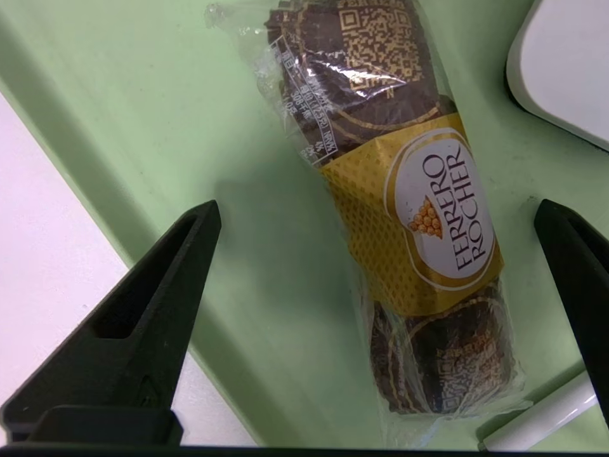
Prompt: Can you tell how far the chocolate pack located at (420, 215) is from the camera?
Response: 8.8 cm

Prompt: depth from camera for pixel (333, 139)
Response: 9.4 cm

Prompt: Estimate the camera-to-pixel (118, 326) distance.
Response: 8.2 cm

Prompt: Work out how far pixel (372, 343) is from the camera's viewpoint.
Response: 11.3 cm

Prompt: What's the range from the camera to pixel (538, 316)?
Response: 12.4 cm

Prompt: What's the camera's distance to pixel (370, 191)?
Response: 9.1 cm

